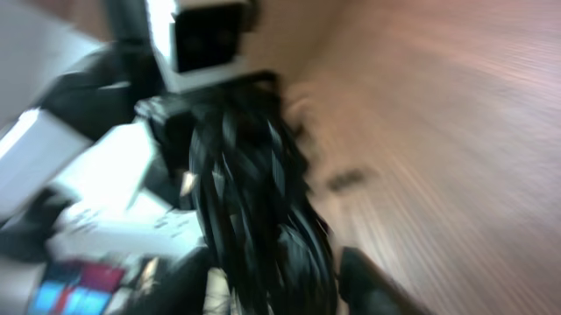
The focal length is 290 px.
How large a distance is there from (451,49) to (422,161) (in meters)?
0.163

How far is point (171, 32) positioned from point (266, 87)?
0.069 meters

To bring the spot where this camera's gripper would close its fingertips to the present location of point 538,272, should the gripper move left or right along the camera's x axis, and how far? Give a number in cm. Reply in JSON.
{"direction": "right", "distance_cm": 20.2}

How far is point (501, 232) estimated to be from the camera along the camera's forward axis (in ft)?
0.816

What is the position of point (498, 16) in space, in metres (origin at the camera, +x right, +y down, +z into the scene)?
(0.266, -0.170, 0.339)

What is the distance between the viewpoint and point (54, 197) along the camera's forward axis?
14.66 inches

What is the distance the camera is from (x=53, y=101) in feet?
0.782

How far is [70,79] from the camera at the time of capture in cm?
22.7

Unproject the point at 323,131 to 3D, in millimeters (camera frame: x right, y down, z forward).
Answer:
(95, -52, 587)

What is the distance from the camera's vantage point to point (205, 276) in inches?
3.31

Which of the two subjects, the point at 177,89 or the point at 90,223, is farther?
the point at 90,223

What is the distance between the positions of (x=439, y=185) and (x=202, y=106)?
27.9 cm

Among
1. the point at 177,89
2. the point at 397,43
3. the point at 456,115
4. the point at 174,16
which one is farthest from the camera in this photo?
the point at 397,43

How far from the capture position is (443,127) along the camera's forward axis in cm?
34.4

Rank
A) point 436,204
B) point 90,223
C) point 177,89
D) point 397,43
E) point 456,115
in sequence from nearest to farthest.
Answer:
point 177,89 < point 436,204 < point 456,115 < point 90,223 < point 397,43

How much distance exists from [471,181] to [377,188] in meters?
0.124

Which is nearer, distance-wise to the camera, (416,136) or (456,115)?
(456,115)

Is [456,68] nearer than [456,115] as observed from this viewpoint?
No

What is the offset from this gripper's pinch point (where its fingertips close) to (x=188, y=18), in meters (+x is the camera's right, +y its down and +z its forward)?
(-0.044, -0.103, 0.045)

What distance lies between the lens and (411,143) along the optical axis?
375mm

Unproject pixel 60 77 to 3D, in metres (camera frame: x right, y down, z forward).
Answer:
(-0.176, -0.065, 0.228)

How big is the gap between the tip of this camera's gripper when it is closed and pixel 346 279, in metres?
0.023

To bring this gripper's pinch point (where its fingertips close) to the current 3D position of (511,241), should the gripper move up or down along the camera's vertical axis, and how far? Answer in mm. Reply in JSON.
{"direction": "down", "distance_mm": 37}

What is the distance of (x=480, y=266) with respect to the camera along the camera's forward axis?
25.2cm

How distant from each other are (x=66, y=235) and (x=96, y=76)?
0.230m

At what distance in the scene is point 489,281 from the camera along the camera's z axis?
0.795ft

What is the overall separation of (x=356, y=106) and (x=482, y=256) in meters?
0.327
